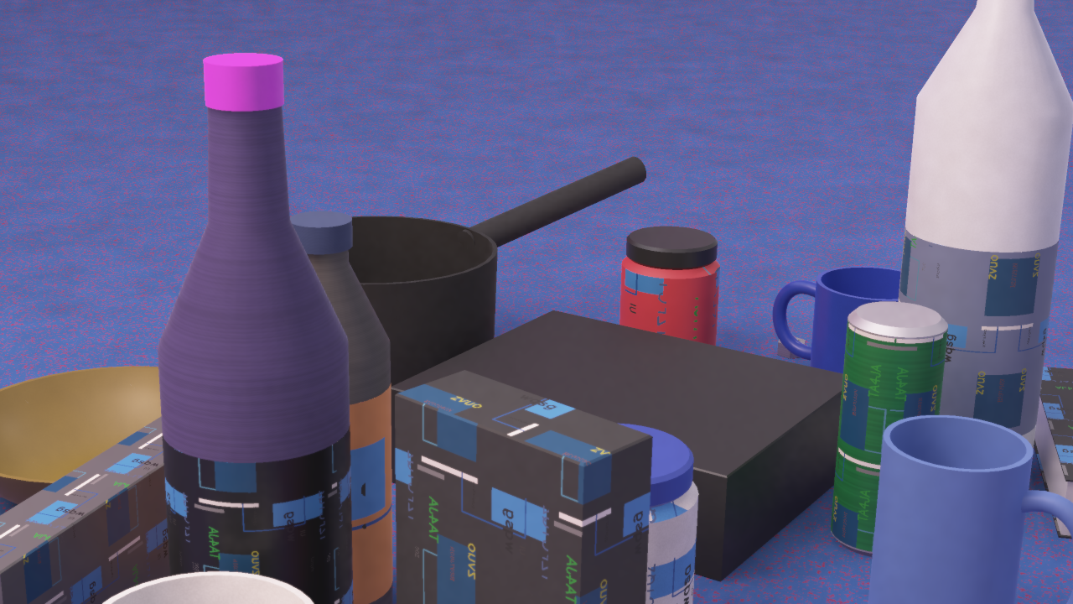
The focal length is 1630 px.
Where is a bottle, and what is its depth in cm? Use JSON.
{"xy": [255, 367], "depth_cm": 62.3}
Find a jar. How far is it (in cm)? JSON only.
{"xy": [671, 283], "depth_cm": 113.0}
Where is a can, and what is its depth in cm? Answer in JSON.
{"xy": [878, 398], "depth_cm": 86.6}
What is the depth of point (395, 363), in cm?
106.1
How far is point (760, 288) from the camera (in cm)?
136.6
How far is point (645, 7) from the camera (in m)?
3.011
